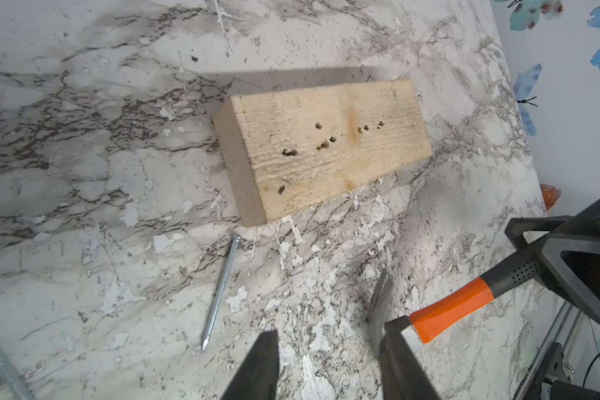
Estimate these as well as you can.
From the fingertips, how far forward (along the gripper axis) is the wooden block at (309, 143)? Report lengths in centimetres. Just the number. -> 13.8
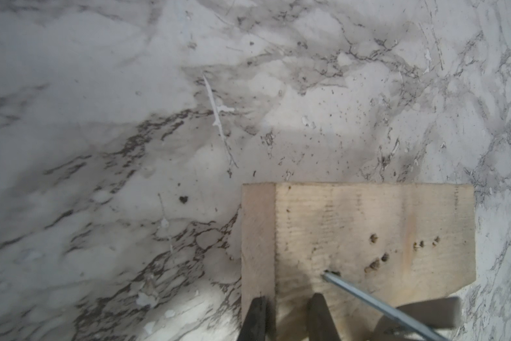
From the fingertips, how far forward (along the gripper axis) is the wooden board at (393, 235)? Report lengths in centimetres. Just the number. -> 2.5
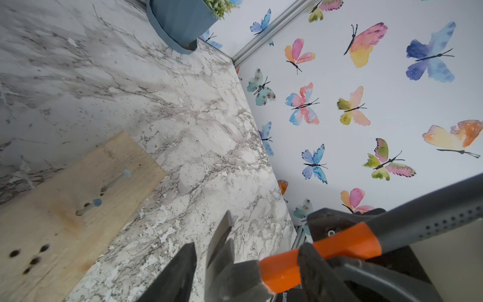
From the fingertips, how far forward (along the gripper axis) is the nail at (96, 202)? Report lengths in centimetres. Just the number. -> 7.7
